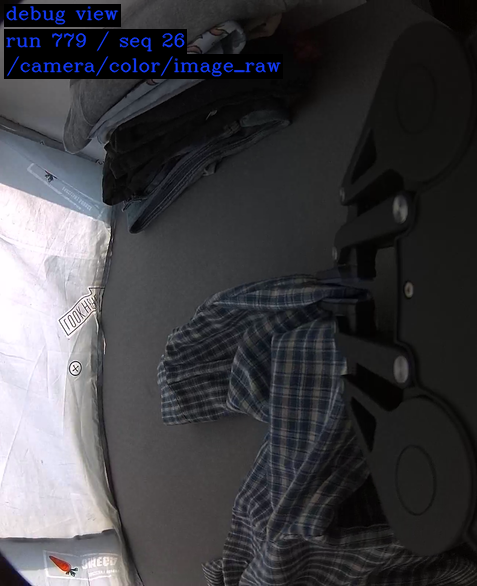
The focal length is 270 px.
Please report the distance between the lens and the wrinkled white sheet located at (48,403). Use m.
0.361 m

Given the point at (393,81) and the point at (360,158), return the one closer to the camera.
the point at (393,81)

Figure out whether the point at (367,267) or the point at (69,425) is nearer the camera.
the point at (367,267)

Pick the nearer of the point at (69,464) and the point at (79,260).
the point at (69,464)

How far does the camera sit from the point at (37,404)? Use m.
0.342 m

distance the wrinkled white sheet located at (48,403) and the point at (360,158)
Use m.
0.560 m

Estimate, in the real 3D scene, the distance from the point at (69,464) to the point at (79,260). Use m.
0.416 m

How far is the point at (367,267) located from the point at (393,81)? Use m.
0.066 m

